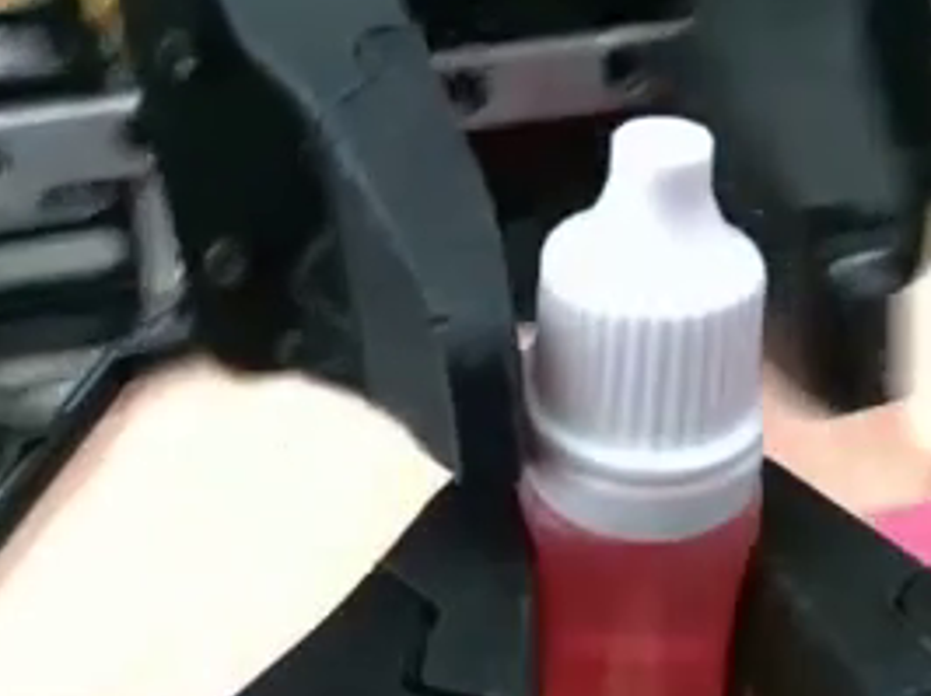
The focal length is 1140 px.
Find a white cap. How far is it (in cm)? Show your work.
Location: (642, 473)
Endpoints: (641, 540), (655, 117)
Apparent size = sqrt((655 - 641)^2 + (540 - 117)^2) = 423 px
Physical size ≈ 2.9 cm
Distance = focal length * physical size / apparent size = 1140 * 2.9 / 423 = 7.8 cm
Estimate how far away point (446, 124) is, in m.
0.117
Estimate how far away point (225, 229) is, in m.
0.136
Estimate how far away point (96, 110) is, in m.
0.154
